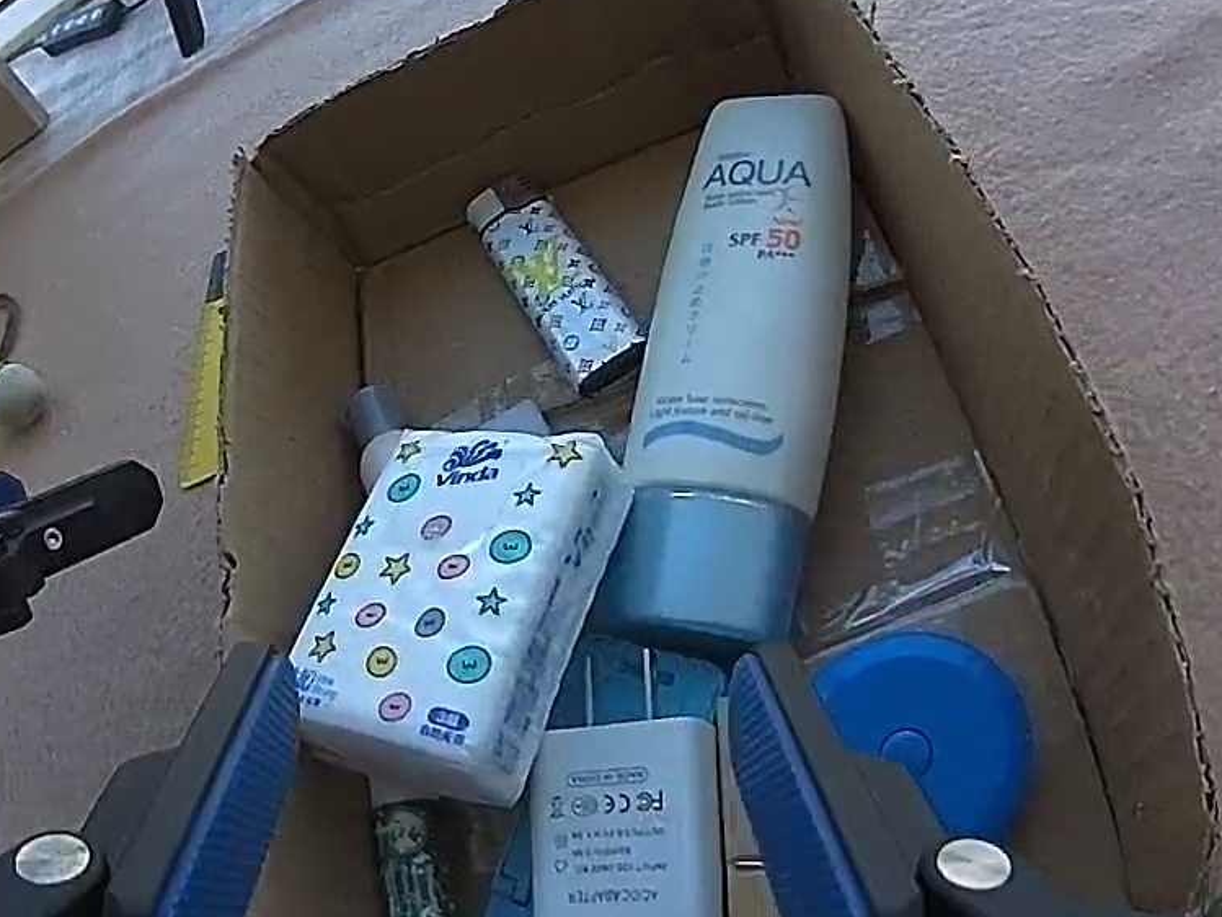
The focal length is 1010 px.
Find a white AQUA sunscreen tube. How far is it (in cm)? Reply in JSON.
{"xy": [734, 397], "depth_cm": 21.4}
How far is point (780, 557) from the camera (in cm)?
20.3
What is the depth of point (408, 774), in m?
0.192
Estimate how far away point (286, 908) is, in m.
0.180
